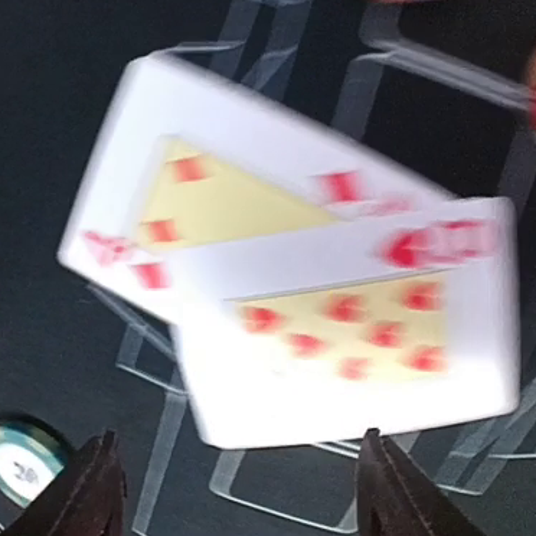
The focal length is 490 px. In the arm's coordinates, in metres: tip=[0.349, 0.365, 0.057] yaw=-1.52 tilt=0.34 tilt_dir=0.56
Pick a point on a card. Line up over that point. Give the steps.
Card: at (202, 163)
Spot straight below the gripper: (265, 378)
Offset right in the picture: about -0.016 m
Offset up in the picture: about 0.059 m
Picture right, in the arm's axes = (cos(yaw), sin(yaw)) = (cos(-1.52), sin(-1.52)) = (0.051, -0.999)
Picture up, in the arm's axes = (-sin(yaw), cos(yaw)) = (0.999, 0.051)
Move = offset right * picture right + offset up * picture up = -0.016 * (0.051, -0.999) + 0.059 * (0.999, 0.051) = (0.058, 0.019) m
New position = tip + move = (0.349, 0.365) + (0.058, 0.019) = (0.407, 0.384) m
Length of the move = sqrt(0.058^2 + 0.019^2) = 0.061 m
Lined up to begin with (within 0.02 m)? 0.061 >= 0.02, so no
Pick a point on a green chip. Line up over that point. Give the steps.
Green chip: at (23, 458)
Spot straight below the gripper: (265, 378)
Offset right in the picture: about -0.084 m
Offset up in the picture: about -0.043 m
Picture right, in the arm's axes = (cos(yaw), sin(yaw)) = (cos(-1.52), sin(-1.52)) = (0.051, -0.999)
Picture up, in the arm's axes = (-sin(yaw), cos(yaw)) = (0.999, 0.051)
Move = offset right * picture right + offset up * picture up = -0.084 * (0.051, -0.999) + (-0.043) * (0.999, 0.051) = (-0.047, 0.082) m
New position = tip + move = (0.349, 0.365) + (-0.047, 0.082) = (0.302, 0.447) m
Length of the move = sqrt((-0.047)^2 + 0.082^2) = 0.095 m
Lined up to begin with (within 0.02 m)? 0.095 >= 0.02, so no
